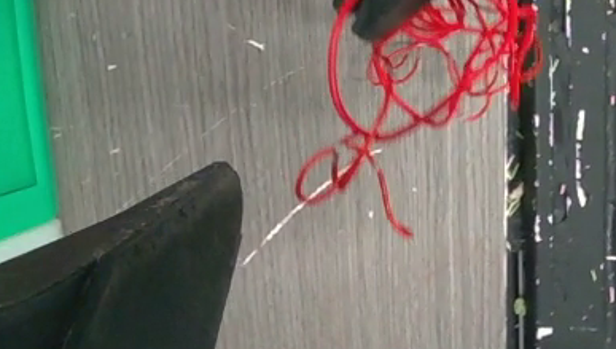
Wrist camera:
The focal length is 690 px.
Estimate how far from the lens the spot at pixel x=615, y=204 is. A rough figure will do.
34 centimeters or so.
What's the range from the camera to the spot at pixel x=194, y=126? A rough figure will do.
The depth is 31 centimeters.
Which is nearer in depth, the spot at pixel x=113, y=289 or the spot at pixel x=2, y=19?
That's the spot at pixel x=113, y=289.
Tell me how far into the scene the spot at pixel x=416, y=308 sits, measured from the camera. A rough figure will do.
Estimated at 34 centimeters.
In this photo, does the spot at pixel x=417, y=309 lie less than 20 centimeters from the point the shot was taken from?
no
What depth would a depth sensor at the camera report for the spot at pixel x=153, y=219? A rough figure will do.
Close to 12 centimeters.
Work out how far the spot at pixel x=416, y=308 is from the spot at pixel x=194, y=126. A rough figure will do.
My estimate is 14 centimeters.
